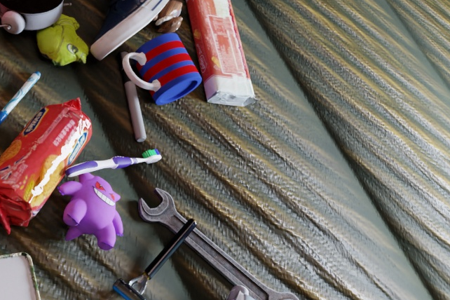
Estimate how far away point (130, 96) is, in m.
0.90
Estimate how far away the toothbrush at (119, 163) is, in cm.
81.0
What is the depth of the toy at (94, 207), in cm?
76.8
